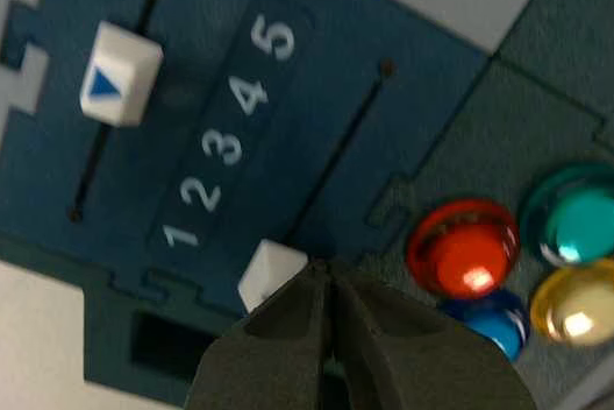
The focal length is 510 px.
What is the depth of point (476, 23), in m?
0.118
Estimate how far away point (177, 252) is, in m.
0.142
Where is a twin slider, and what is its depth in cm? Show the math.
Location: (120, 72)
Opposite edges: (103, 123), (134, 32)
Span in pixels = √((134 - 103)² + (123 - 32)²) = 96 px
Actual span ≈ 2.1 cm
Distance from the camera = focal length · actual span / span in pixels = 510 · 2.1 / 96 = 11.2 cm
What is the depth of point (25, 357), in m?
0.274
